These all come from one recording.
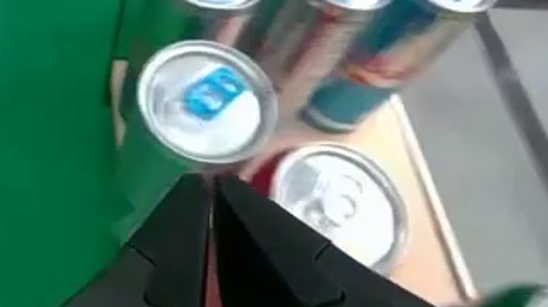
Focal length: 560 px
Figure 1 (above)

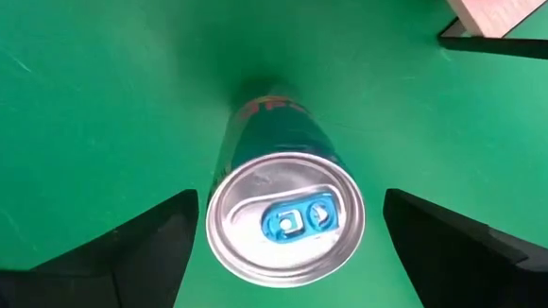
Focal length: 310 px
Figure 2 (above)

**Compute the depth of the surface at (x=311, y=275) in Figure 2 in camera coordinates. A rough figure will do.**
11 centimeters

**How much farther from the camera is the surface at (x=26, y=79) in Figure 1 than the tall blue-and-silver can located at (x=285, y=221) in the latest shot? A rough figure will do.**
27 centimeters

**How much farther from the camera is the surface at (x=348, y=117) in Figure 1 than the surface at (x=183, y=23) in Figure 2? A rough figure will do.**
16 centimeters

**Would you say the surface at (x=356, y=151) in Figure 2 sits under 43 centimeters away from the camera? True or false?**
True

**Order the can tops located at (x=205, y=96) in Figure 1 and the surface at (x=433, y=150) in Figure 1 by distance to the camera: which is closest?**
The can tops located at (x=205, y=96) in Figure 1

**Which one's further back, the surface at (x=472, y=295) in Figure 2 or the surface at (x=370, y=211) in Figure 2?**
The surface at (x=370, y=211) in Figure 2

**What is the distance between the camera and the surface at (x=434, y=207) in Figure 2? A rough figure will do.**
9 centimeters

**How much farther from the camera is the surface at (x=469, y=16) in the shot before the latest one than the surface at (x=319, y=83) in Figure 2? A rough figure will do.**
6 centimeters

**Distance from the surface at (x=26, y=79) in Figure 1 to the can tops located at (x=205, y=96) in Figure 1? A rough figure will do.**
22 centimeters

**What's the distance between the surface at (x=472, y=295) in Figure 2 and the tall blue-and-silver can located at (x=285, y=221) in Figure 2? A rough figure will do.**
5 centimeters

